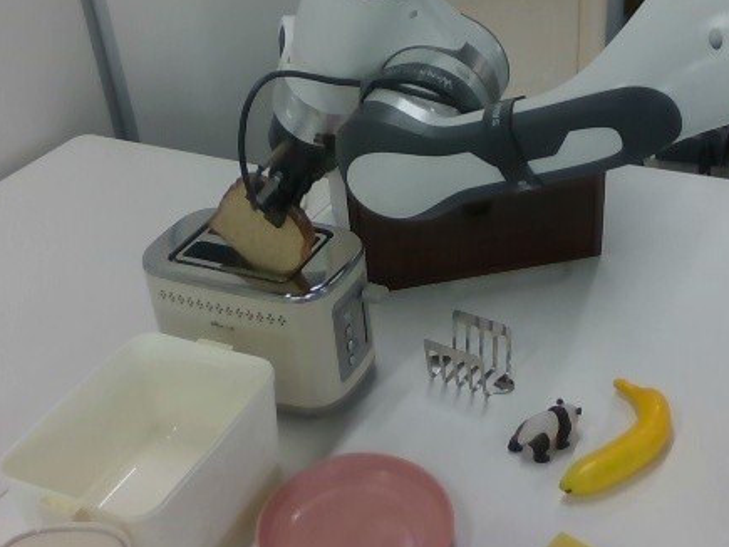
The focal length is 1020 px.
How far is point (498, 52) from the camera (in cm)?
81.0
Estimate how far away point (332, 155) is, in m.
0.924
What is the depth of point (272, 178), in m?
0.957
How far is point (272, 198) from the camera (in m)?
0.968
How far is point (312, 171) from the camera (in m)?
0.938
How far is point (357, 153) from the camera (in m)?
0.751
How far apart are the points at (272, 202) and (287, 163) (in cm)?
4.3
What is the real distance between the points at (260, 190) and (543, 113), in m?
0.351
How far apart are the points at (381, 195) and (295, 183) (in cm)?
23.8
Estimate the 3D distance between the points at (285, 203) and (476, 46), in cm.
29.2
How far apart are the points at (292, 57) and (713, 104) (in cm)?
34.6
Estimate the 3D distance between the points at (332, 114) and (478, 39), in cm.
13.8
